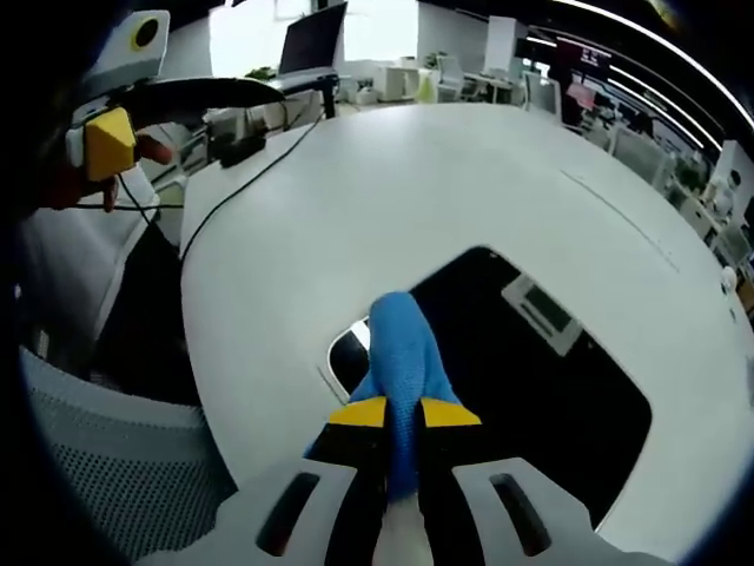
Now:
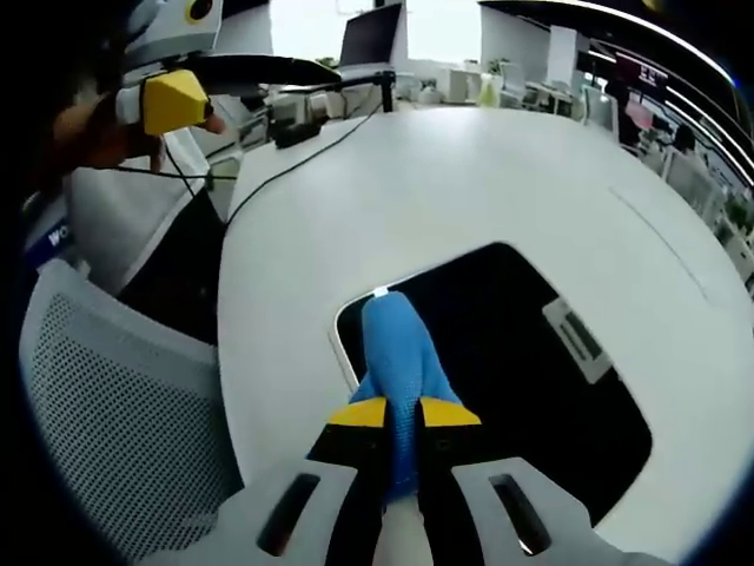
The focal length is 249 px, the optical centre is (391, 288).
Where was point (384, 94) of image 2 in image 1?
[326, 100]
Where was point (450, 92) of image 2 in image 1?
[387, 90]
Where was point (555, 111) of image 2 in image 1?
[494, 99]
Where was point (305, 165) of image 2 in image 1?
[255, 184]
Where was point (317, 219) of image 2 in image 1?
[278, 244]
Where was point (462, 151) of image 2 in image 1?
[415, 152]
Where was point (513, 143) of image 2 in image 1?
[463, 138]
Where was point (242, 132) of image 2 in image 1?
[182, 154]
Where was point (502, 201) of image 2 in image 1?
[465, 201]
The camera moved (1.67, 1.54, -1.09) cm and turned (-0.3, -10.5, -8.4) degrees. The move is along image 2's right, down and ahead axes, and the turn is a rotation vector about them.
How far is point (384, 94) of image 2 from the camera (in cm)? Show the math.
Same point in image 1: (326, 100)
Lens distortion: too large to triangulate
Depth by eye ~ 67.4 cm
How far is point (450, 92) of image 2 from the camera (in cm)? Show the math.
Same point in image 1: (387, 90)
Lens distortion: too large to triangulate
Depth by eye ~ 321.5 cm
